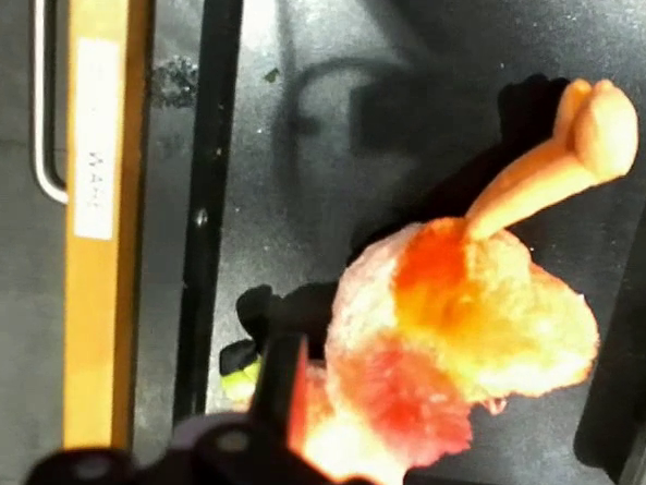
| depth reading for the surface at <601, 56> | 333 millimetres |
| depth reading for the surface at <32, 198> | 1267 millimetres |
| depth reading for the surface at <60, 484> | 103 millimetres |
